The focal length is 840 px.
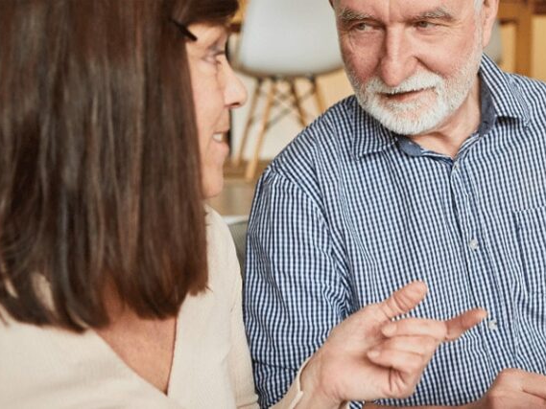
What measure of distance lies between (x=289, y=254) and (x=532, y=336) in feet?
1.36

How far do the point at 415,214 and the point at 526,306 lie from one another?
23 cm

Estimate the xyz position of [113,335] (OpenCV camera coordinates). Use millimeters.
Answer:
(-171, 142, 919)

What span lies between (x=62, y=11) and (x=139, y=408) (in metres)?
0.41

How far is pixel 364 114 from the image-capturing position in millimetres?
1409

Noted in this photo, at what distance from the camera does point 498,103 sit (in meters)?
1.38

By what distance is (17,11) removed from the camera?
778 millimetres

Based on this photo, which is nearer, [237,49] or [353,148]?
[353,148]

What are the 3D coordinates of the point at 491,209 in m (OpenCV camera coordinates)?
(0.36, 0.01, 1.35)

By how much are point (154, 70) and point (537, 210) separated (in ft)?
2.62

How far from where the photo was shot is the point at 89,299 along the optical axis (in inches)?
32.5

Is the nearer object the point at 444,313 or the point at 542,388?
the point at 542,388

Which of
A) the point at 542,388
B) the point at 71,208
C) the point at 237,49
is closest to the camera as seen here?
the point at 71,208

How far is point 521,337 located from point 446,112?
0.38 meters

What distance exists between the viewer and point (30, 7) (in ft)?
2.55

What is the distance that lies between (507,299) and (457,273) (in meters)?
0.09

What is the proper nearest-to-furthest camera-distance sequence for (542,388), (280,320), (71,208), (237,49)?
(71,208)
(542,388)
(280,320)
(237,49)

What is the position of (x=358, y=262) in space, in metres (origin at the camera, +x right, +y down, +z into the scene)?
(0.14, 0.09, 1.32)

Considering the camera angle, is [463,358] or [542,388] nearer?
[542,388]

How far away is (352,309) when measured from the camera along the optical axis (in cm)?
136

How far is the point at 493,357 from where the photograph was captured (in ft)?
4.28

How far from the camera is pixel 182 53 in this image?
2.73ft

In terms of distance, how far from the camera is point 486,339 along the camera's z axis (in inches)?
51.4
